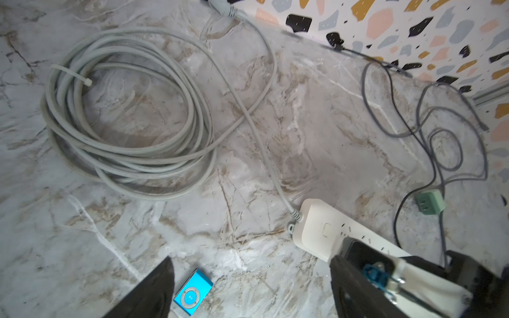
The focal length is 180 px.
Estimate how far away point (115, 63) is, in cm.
25.7
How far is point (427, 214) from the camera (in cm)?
37.3
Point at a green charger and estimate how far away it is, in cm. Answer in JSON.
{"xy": [428, 199], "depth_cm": 36.7}
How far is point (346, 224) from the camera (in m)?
0.287
